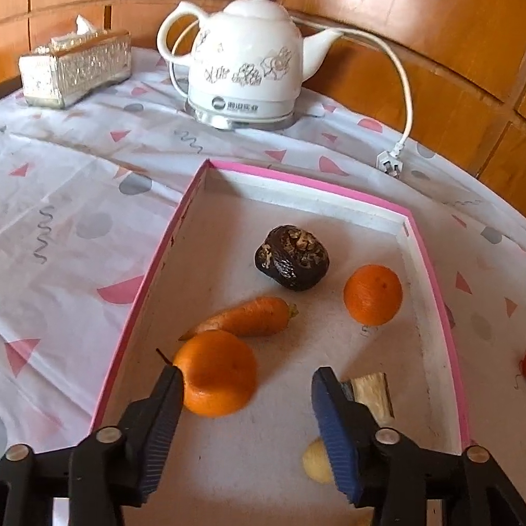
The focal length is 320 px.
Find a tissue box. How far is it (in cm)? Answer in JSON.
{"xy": [74, 67], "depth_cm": 34.0}
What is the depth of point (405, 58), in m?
0.32
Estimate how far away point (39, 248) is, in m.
0.20
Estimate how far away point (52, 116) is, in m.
0.35
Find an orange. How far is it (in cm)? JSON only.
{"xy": [217, 371], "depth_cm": 13.5}
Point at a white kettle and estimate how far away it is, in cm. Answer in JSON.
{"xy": [249, 67], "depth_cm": 29.9}
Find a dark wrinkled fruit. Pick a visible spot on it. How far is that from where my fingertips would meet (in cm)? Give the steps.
Where the fingertips would meet: at (245, 372), depth: about 13.1 cm
Dark wrinkled fruit: at (293, 257), depth: about 20.0 cm
Forward = object depth - fingertip depth = 20.0 - 13.1 = 6.9 cm
Right of the fingertips: about 3.0 cm
Down from the fingertips: about -5.5 cm
Total distance = sqrt(forward^2 + right^2 + down^2) = sqrt(6.9^2 + 3.0^2 + (-5.5)^2) = 9.3 cm
